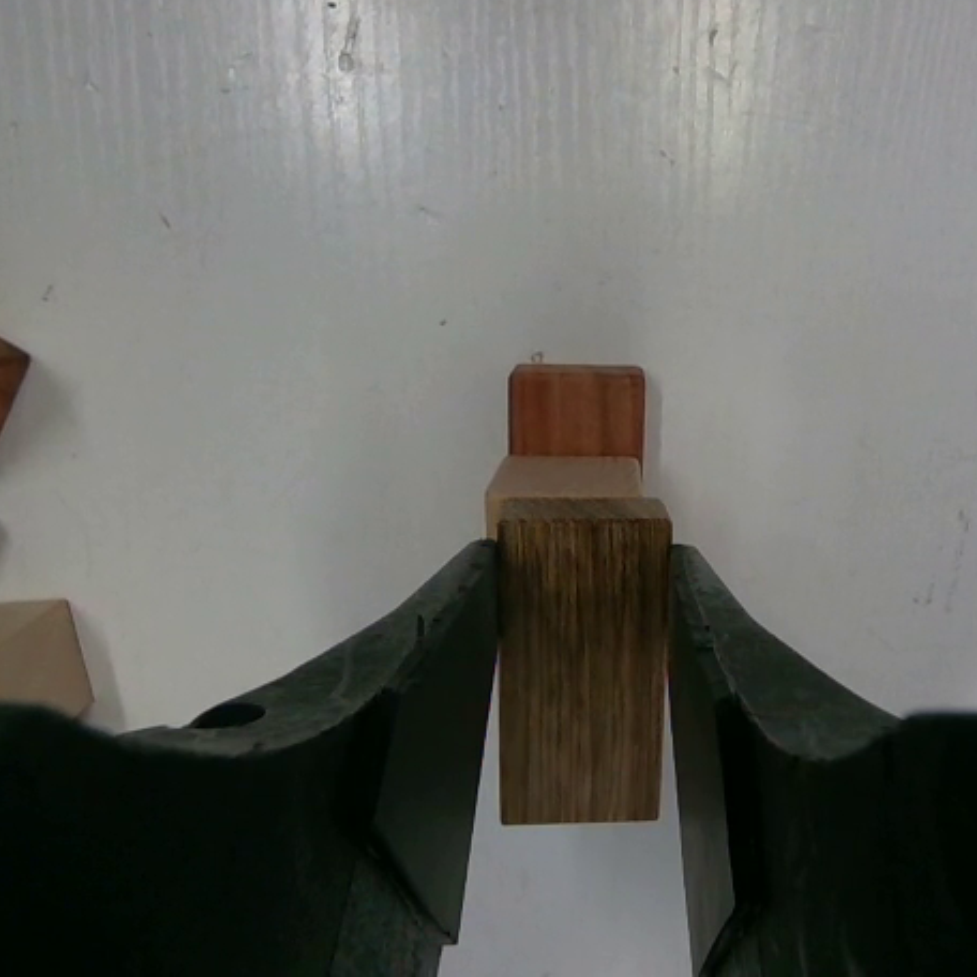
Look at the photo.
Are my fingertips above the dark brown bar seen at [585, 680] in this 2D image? Yes.
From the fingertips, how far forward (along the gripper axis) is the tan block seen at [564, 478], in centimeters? The approach depth from the fingertips to the tan block seen at [564, 478] is about 2.2 cm.
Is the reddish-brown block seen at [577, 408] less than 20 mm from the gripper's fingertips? no
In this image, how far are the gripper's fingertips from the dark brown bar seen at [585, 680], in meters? Measured at the fingertips, my distance to the dark brown bar seen at [585, 680] is 0.020 m.
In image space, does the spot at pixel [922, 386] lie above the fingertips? Yes.
